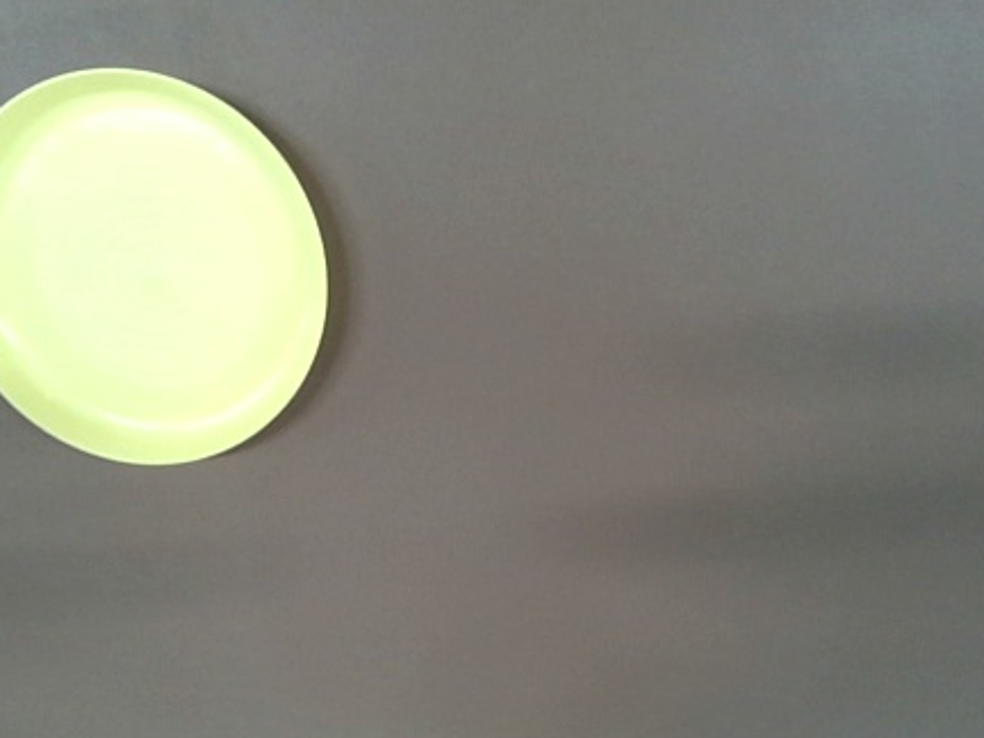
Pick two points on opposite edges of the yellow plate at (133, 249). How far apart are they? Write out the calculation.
Physical size ~ 18.5 cm
Edge pixels: (3, 395), (263, 136)
Size in the image = sqrt((263 - 3)**2 + (395 - 136)**2) = 367 px
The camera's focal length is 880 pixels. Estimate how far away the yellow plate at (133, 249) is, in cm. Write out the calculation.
Depth = focal length * physical size / size in the image = 880 * 18.5 / 367 = 44.4 cm
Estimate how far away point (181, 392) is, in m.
0.450
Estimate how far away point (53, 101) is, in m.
0.401
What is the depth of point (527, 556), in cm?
47.6
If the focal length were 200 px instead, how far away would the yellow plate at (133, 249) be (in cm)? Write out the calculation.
Depth = focal length * physical size / size in the image = 200 * 18.5 / 367 = 10.1 cm
